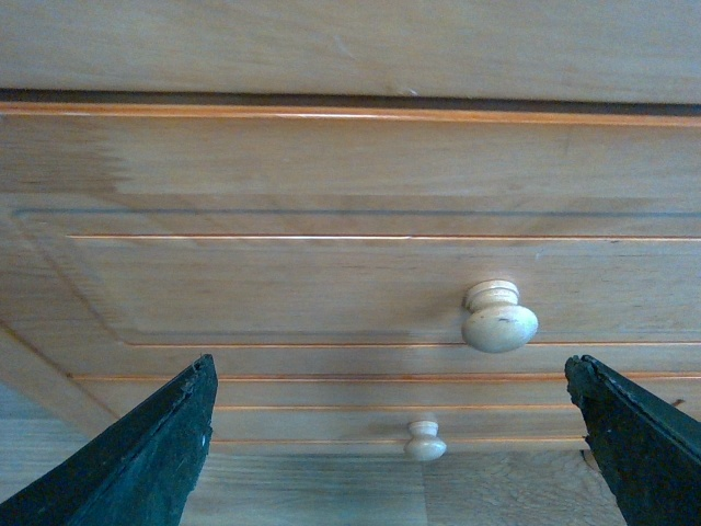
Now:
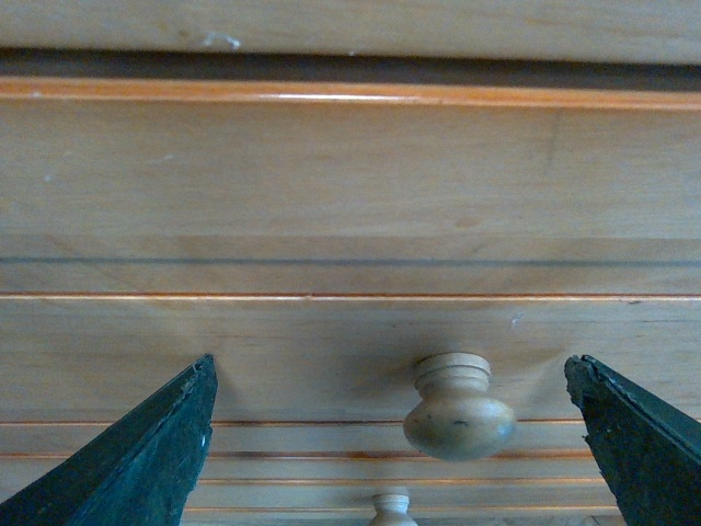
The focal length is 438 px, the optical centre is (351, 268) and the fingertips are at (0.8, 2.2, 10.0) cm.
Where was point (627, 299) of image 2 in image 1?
[609, 239]
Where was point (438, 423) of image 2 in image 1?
[488, 321]
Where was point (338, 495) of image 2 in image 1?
[381, 423]
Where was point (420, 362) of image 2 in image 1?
[470, 287]
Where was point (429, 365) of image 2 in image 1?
[477, 289]
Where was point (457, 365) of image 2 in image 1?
[497, 288]
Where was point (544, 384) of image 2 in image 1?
[554, 308]
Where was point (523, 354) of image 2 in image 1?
[540, 282]
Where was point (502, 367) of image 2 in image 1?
[525, 292]
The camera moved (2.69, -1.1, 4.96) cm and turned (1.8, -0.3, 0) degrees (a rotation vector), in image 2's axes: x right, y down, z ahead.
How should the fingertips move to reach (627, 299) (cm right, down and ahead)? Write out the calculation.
Same point in image 1: (609, 239)
Lens distortion: small
Without the rotation = (609, 239) rotated by (-1.8, 0.3, 0) degrees = (612, 253)
Parallax in y = 253 - 299 = -46 px
Pixels from centre = 253 - 268 = -15 px
Depth = (focal length * move down - pixels from centre * move ahead) / parallax = (438 * (-1.1) - (-15) * 4.96) / (-46) = (-481.8 - (-74.4)) / (-46) = -407.4 / (-46) = 8.9 cm
Right of the camera = (x - centre x) * depth / focal length = (627 - 351) * 8.9 / 438 = 5.6 cm
Down from the camera = (y - centre y) * depth / focal length = (299 - 268) * 8.9 / 438 = 0.6 cm
Offset = (right, down, depth) - fingertips = (5.6, 0.6, 8.9) - (0.8, 2.2, 10.0) = (4.8, -1.6, -1.1) cm
Would the fingertips close on that exact spot? no
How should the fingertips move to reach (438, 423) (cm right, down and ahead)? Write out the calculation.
Same point in image 1: (488, 321)
Lens distortion: small
Without the rotation = (488, 321) rotated by (-1.8, 0.3, 0) degrees = (491, 335)
Parallax in y = 335 - 423 = -88 px
Pixels from centre = 335 - 268 = 67 px
Depth = (focal length * move down - pixels from centre * move ahead) / parallax = (438 * (-1.1) - 67 * 4.96) / (-88) = (-481.8 - 332.32) / (-88) = -814.12 / (-88) = 9.3 cm
Right of the camera = (x - centre x) * depth / focal length = (438 - 351) * 9.3 / 438 = 1.8 cm
Down from the camera = (y - centre y) * depth / focal length = (423 - 268) * 9.3 / 438 = 3.3 cm
Offset = (right, down, depth) - fingertips = (1.8, 3.3, 9.3) - (0.8, 2.2, 10.0) = (1.0, 1.1, -0.7) cm
Would the fingertips close on that exact spot? yes
